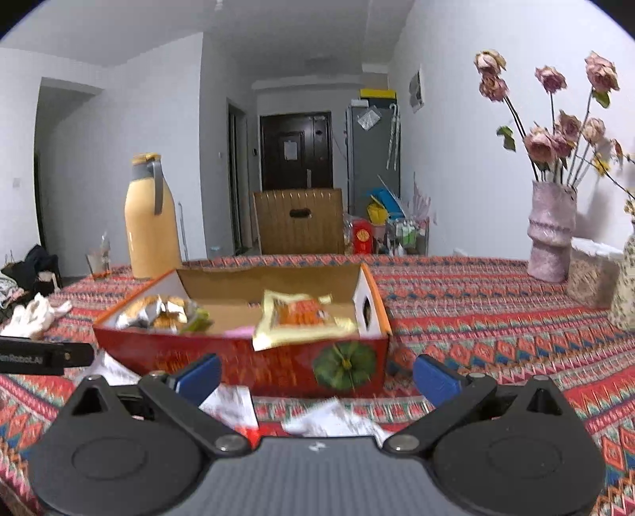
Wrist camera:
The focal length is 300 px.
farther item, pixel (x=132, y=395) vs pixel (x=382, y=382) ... Pixel (x=382, y=382)
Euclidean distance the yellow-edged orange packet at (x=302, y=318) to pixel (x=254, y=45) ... 389.2 centimeters
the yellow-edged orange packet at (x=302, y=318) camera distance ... 28.0 centimeters
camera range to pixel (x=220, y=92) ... 282.0 centimeters
